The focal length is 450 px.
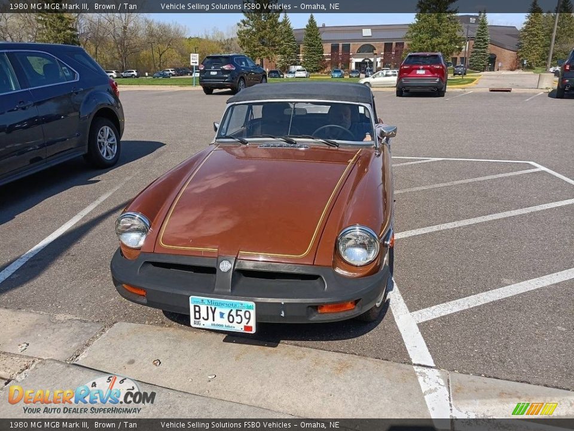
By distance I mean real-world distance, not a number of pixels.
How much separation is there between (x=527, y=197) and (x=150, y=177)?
201 inches

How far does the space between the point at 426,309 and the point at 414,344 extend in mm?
466

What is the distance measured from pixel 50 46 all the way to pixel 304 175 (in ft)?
16.0

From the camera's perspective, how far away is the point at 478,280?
362 centimetres

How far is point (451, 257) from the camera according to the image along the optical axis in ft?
13.2

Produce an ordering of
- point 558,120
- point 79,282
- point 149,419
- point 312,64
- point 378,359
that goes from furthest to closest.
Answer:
point 312,64 → point 558,120 → point 79,282 → point 378,359 → point 149,419

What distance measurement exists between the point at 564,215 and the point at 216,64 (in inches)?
651

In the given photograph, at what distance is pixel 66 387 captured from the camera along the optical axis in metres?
2.50

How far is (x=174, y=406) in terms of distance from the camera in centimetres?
237

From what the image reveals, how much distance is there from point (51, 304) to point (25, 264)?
855 mm

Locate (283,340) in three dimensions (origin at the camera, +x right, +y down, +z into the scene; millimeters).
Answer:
(-25, 804, 2928)

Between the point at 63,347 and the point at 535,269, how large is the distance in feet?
11.9

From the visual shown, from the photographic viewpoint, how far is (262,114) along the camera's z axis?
4316 mm

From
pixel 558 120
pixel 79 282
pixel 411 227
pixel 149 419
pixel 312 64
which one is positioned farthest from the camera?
pixel 312 64

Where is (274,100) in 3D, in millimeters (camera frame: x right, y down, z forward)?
(-116, -1092, 4309)

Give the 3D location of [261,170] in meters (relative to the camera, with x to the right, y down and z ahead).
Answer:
(-0.20, -0.35, 3.51)

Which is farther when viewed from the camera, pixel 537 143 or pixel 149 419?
pixel 537 143

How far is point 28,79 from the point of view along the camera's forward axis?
5684 millimetres

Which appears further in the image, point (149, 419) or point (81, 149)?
point (81, 149)

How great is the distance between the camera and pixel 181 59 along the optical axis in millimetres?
72375

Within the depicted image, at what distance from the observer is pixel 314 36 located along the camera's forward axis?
6700 centimetres

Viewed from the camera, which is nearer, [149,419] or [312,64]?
[149,419]

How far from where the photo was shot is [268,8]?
47375mm
